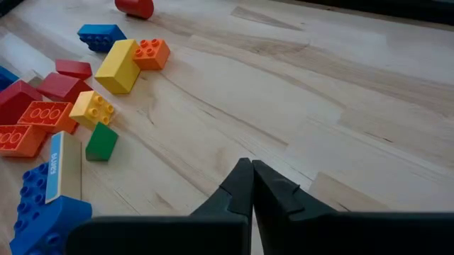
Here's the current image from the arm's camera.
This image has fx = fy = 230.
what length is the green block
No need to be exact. Roughly 4 cm.
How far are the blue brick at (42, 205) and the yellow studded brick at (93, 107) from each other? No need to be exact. Roughly 10 cm.
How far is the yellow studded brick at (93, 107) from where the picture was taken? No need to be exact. Roughly 24 cm.
